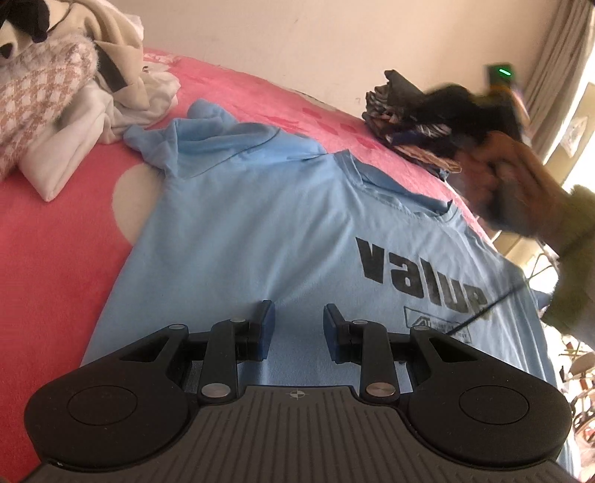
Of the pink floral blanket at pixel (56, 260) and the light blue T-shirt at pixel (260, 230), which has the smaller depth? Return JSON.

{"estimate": "pink floral blanket"}

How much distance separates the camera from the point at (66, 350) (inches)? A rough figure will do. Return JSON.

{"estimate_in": 3}

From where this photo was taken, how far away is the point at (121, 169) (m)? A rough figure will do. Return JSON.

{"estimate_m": 0.17}

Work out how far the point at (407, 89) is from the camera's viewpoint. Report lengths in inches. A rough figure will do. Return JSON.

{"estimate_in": 19}

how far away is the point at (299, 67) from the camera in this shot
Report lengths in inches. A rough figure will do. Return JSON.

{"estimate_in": 45}

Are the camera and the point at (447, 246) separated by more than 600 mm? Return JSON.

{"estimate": false}

